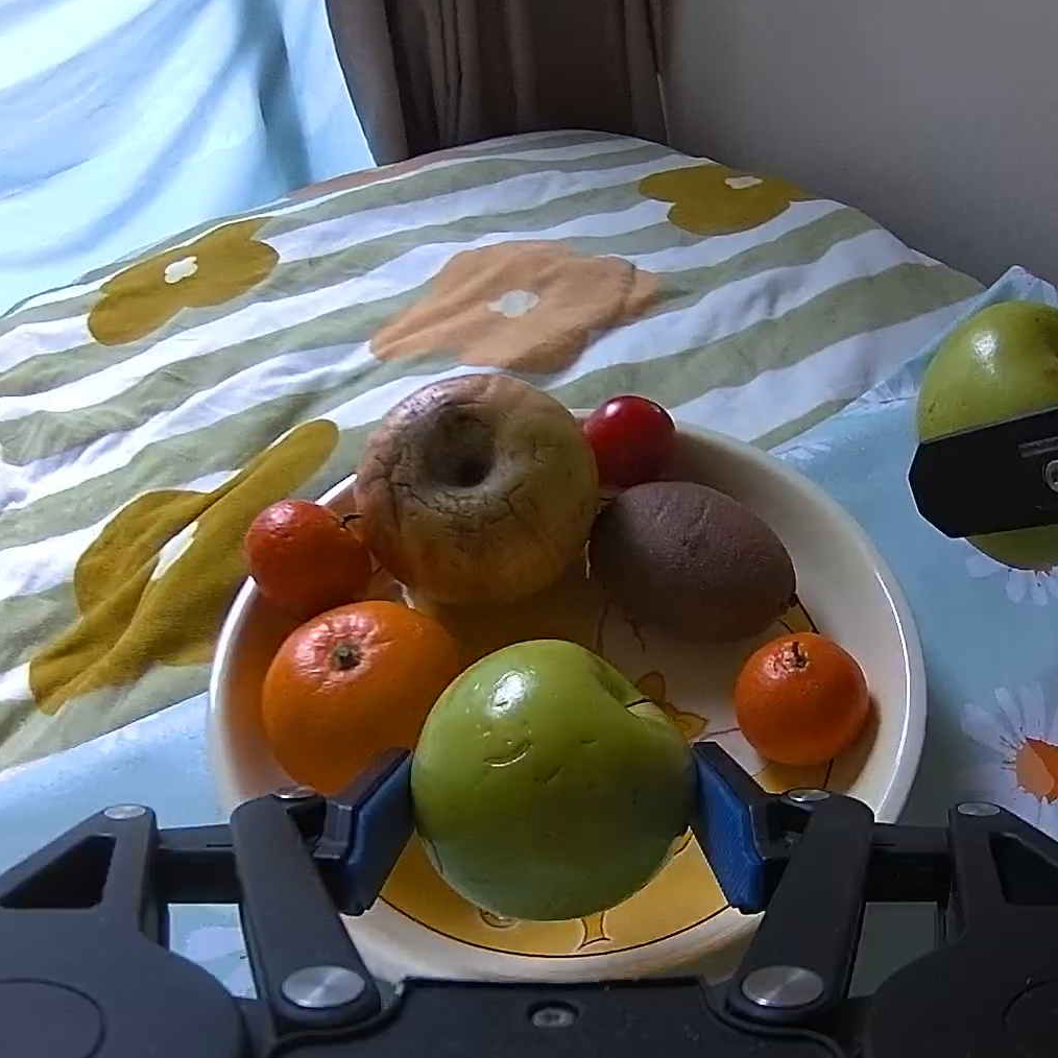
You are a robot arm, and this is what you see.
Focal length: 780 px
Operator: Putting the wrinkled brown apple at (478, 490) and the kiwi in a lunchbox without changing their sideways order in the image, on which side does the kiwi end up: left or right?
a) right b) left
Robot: a)
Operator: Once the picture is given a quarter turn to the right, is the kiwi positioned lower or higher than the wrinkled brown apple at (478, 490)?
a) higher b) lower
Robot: b)
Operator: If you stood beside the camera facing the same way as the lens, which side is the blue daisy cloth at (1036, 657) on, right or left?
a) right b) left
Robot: a)
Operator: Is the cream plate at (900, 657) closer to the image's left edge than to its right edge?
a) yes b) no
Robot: b)
